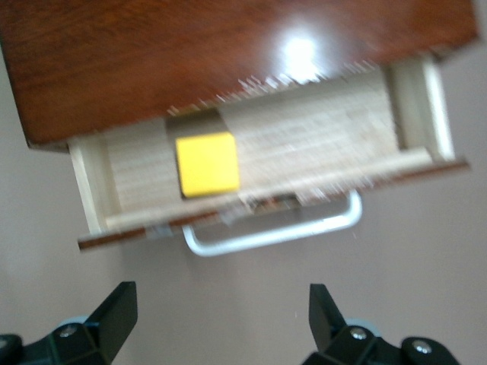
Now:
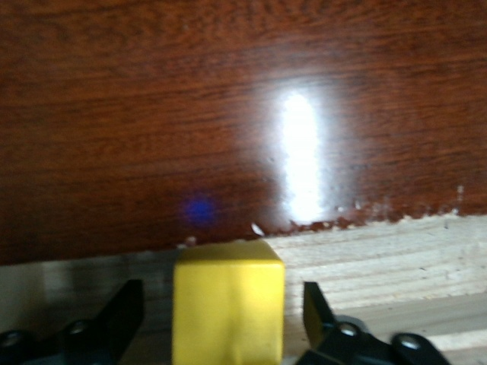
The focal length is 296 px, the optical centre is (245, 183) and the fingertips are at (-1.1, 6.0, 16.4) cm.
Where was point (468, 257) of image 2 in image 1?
[369, 136]
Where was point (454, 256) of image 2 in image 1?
[358, 135]
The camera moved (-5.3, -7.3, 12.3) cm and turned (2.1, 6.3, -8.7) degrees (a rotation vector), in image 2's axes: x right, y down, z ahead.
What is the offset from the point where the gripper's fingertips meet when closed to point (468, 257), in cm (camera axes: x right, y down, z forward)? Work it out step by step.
Match in image 1: (369, 136)
Lens distortion: small
Corrected for the turn = (369, 136) rotated by (-2.1, -6.3, 8.7) degrees = (337, 165)
Disparity in x = 337 - 468 = -131 px
Pixels from centre = 337 - 245 = 92 px
Depth = (focal length * move right - pixels from centre * move ahead) / disparity = (296 * (-5.3) - 92 * 12.3) / (-131) = (-1568.8 - 1131.6) / (-131) = -2700.4 / (-131) = 20.6 cm
Right of the camera: about 15.8 cm
Down from the camera: about 5.2 cm
Offset = (right, down, depth) - fingertips = (15.8, 5.2, 20.6) - (-1.1, 6.0, 16.4) = (16.9, -0.8, 4.2) cm
Between the fingers? no
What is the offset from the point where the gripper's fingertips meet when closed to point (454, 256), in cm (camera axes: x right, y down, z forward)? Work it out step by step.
Match in image 1: (358, 135)
Lens distortion: small
Corrected for the turn = (358, 135) rotated by (-2.1, -6.3, 8.7) degrees = (327, 162)
Disparity in x = 327 - 454 = -127 px
Pixels from centre = 327 - 245 = 82 px
Depth = (focal length * move right - pixels from centre * move ahead) / disparity = (296 * (-5.3) - 82 * 12.3) / (-127) = (-1568.8 - 1008.6) / (-127) = -2577.4 / (-127) = 20.3 cm
Right of the camera: about 14.6 cm
Down from the camera: about 5.1 cm
Offset = (right, down, depth) - fingertips = (14.6, 5.1, 20.3) - (-1.1, 6.0, 16.4) = (15.7, -0.9, 3.9) cm
Between the fingers? no
